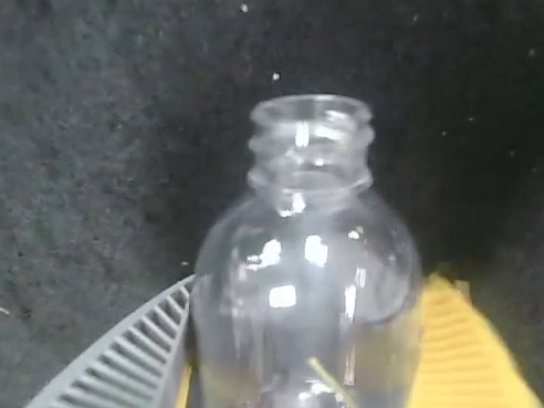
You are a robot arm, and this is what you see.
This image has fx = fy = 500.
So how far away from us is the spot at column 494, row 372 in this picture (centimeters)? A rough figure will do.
It's roughly 9 cm from the lens.
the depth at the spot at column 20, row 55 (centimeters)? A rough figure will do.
Roughly 10 cm from the viewpoint.
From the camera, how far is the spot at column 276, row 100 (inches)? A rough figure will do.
The depth is 4 in.
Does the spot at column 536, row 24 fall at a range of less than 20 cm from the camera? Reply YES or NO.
YES
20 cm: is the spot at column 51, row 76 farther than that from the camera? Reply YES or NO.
NO
